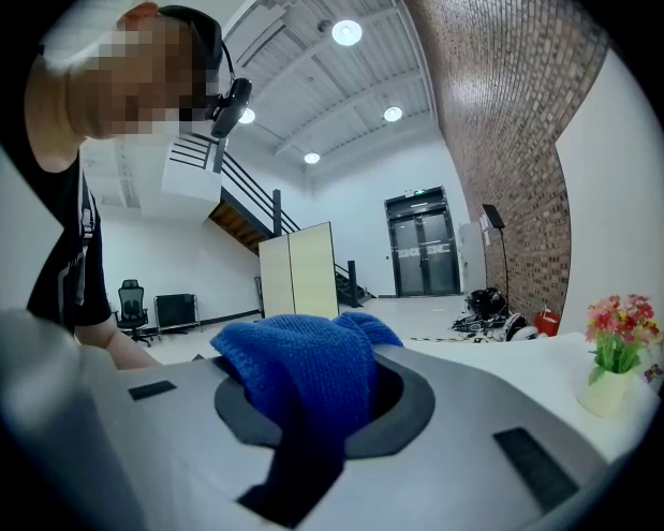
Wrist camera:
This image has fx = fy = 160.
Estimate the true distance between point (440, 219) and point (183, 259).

Around 679 cm

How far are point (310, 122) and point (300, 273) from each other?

Around 499 cm

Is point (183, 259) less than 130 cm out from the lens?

No

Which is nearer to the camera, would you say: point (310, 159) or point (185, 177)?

Point (185, 177)

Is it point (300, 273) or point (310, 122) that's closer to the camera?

Point (300, 273)

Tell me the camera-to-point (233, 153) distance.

Around 386 cm

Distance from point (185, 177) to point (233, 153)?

Around 275 cm

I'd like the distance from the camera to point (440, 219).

Around 418 cm

